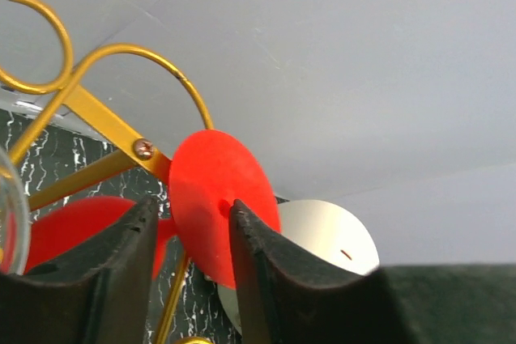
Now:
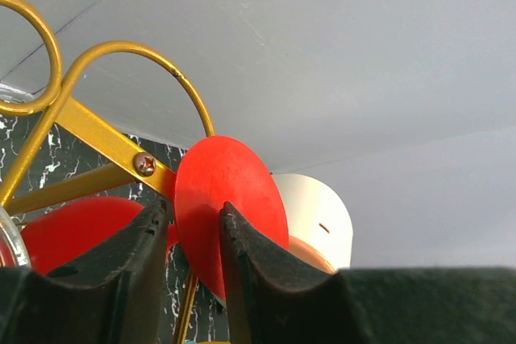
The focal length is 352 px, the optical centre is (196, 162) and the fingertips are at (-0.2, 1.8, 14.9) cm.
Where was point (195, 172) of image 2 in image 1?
[191, 162]
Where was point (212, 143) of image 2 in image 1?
[210, 137]
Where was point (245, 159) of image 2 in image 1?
[236, 152]
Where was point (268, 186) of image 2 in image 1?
[258, 177]
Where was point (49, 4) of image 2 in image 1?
[79, 29]
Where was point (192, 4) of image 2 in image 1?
[208, 29]
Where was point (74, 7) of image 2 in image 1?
[100, 33]
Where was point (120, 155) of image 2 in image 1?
[120, 138]
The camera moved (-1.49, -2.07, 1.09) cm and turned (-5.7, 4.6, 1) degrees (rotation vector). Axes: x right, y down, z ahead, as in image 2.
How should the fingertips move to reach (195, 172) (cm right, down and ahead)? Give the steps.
In image 1: (191, 162)
Lens distortion: small
Corrected for the turn = (191, 162) rotated by (5.7, -4.6, -1) degrees = (162, 127)
Parallax in y = 127 − 172 = -45 px
Pixels from centre = 127 − 162 = -35 px
Depth = (focal length × move down − pixels from centre × move ahead) ÷ parallax = (352 × (-2.07) − (-35) × 1.09) ÷ (-45) = (-728.64 − (-38.15)) ÷ (-45) = -690.49 ÷ (-45) = 15.3 cm
Right of the camera = (x − centre x) × depth ÷ focal length = (195 − 196) × 15.3 ÷ 352 = 0.0 cm
Down from the camera = (y − centre y) × depth ÷ focal length = (172 − 162) × 15.3 ÷ 352 = 0.4 cm
Offset = (right, down, depth) − fingertips = (0.0, 0.4, 15.3) − (-0.2, 1.8, 14.9) = (0.2, -1.4, 0.4) cm
If I closed now, would that point be between the fingertips? maybe
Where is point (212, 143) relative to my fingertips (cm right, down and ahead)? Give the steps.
In image 1: (210, 137)
Lens distortion: small
Corrected for the turn = (210, 137) rotated by (5.7, -4.6, -1) degrees = (181, 101)
Parallax in y = 101 − 143 = -42 px
Pixels from centre = 101 − 162 = -61 px
Depth = (focal length × move down − pixels from centre × move ahead) ÷ parallax = (352 × (-2.07) − (-61) × 1.09) ÷ (-42) = (-728.64 − (-66.49)) ÷ (-42) = -662.15 ÷ (-42) = 15.8 cm
Right of the camera = (x − centre x) × depth ÷ focal length = (212 − 196) × 15.8 ÷ 352 = 0.7 cm
Down from the camera = (y − centre y) × depth ÷ focal length = (143 − 162) × 15.8 ÷ 352 = -0.9 cm
Offset = (right, down, depth) − fingertips = (0.7, -0.9, 15.8) − (-0.2, 1.8, 14.9) = (0.9, -2.7, 0.9) cm
If I closed now, would that point be between the fingertips? no
